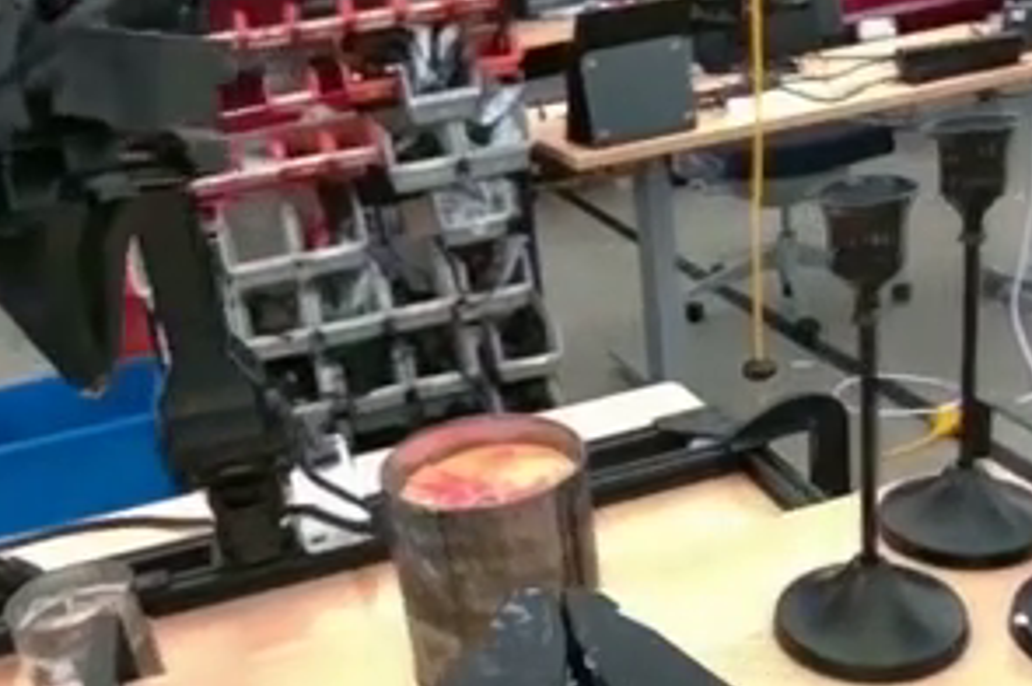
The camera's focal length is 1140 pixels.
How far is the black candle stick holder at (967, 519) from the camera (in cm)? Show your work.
Physical span ~ 17.4 cm
Opposite edges: (967, 113), (967, 568)
Apparent span = 568 - 113 = 455 px
Distance = focal length * physical span / apparent span = 1140 * 17.4 / 455 = 43.6 cm
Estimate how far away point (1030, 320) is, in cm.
309.3
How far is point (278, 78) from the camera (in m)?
2.360
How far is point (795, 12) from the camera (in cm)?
308.9
